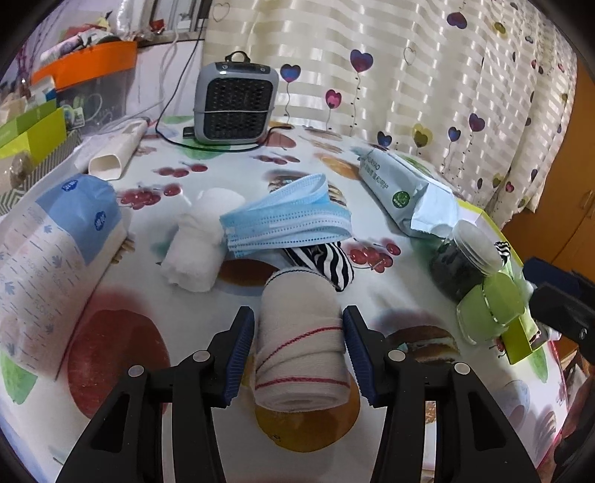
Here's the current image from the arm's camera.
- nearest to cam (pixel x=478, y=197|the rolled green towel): rolled green towel not found
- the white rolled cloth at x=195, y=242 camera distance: 0.14 m
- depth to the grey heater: 0.26 m
